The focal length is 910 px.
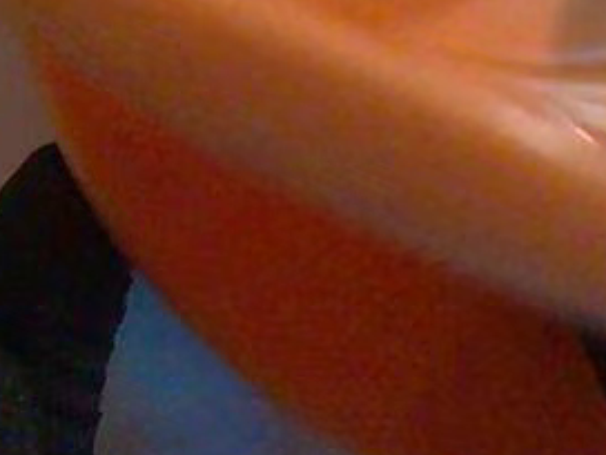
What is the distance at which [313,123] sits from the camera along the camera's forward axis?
8.3 cm

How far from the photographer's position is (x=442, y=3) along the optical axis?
10.1 centimetres

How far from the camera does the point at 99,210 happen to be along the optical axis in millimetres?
81

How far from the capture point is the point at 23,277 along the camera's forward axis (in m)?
0.073

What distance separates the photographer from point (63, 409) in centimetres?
7.3

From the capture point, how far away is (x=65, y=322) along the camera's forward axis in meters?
0.075
